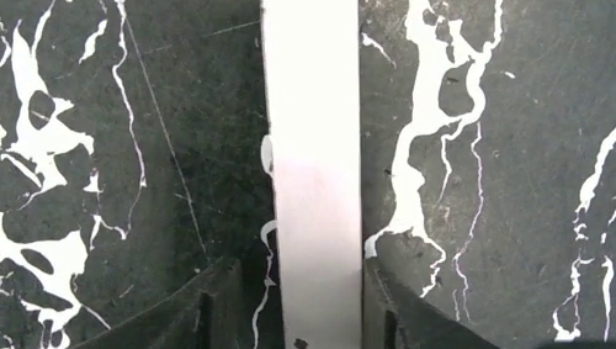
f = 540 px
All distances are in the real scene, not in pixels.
**Please compute the straight-line distance between point (162,0) and point (212,231). Round it. Don't use digits.**
six centimetres

**Please compute the straight-line distance between point (377,183) and point (201,35). Round it. Don't use digits.**
six centimetres

**Please compute the straight-line distance between point (463,151) and point (350,174). Round it. Don't use digits.**
three centimetres

**How far does point (377,183) lie from the point of view of this shot? Round it. Don't use digits.**
fifteen centimetres

**Point (463,151) — depth? Round it. Don't use digits.**
fourteen centimetres

**Estimate the camera's range to point (383,159). Round it. Don't use digits.**
fourteen centimetres

**I want to know how far point (162,0) is from the camera. Round it. Don't use digits.**
thirteen centimetres

